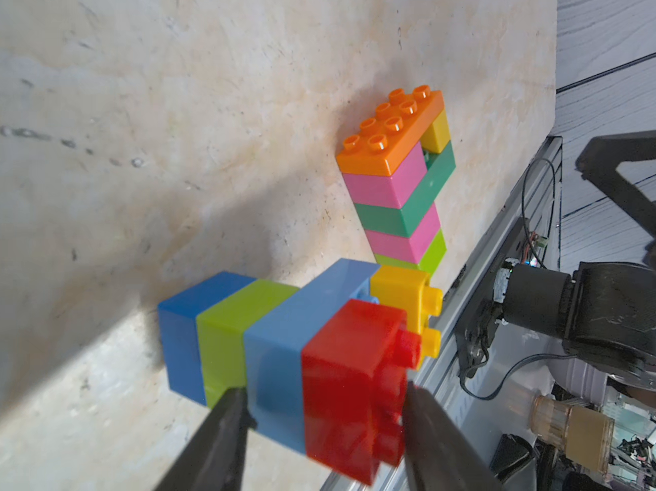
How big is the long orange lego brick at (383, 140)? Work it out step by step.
Actual size ≈ 6.3 cm
Edge pixels: (352, 173), (432, 91)
Apparent size = √((432 − 352)² + (173 − 91)²) = 115 px
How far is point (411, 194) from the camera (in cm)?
17.1
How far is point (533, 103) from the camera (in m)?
0.419
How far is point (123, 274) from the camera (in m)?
0.109
